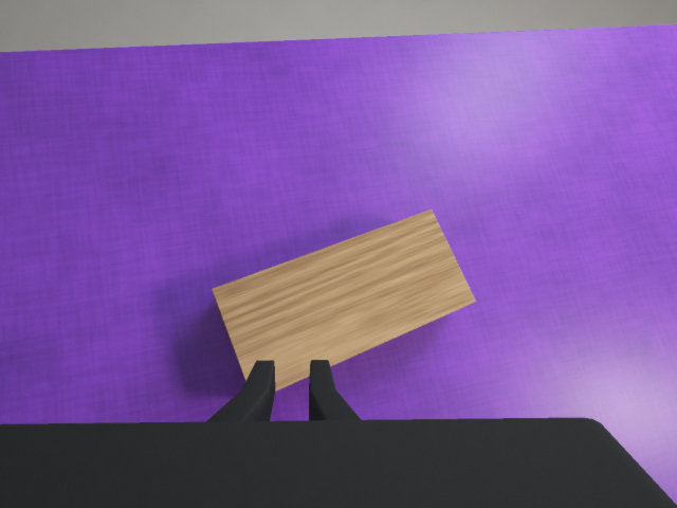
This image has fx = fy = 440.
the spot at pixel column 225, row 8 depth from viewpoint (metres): 1.18
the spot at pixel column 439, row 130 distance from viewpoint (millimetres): 298
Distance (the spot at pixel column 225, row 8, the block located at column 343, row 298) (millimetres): 1203
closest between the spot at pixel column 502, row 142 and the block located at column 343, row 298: block located at column 343, row 298
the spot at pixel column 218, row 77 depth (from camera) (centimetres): 28
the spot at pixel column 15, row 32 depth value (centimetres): 104
